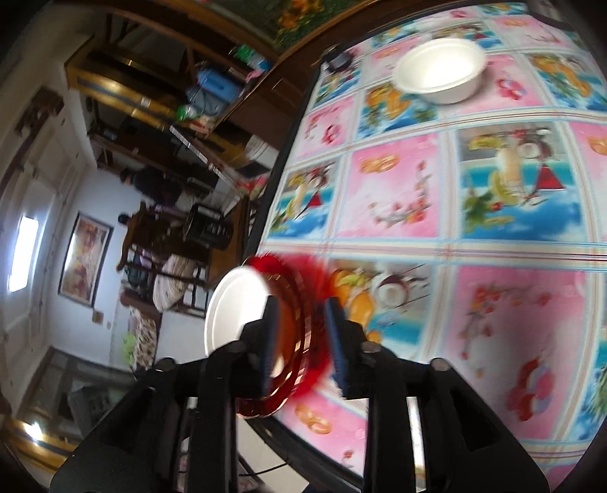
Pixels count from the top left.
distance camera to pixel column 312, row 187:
337 mm
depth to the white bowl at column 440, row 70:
213 mm
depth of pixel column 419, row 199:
204 mm
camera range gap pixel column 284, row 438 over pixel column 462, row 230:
48 mm
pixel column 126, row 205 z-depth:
3696 mm
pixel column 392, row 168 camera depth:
239 mm
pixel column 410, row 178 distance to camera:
218 mm
